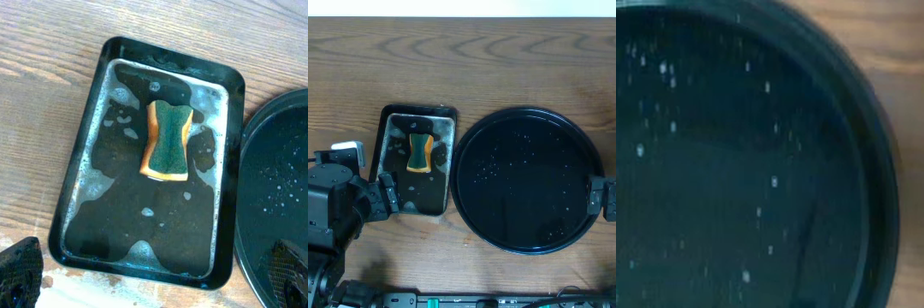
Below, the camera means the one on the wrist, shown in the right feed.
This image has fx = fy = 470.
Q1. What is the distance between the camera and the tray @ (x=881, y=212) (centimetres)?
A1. 30.0 centimetres

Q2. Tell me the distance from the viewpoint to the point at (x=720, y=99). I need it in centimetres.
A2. 34.2 centimetres

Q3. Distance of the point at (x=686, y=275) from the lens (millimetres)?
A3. 304 millimetres

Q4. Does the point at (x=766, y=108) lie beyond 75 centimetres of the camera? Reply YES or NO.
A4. NO

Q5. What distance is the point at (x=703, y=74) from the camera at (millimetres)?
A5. 350 millimetres

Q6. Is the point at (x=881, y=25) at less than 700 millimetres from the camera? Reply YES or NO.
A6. YES

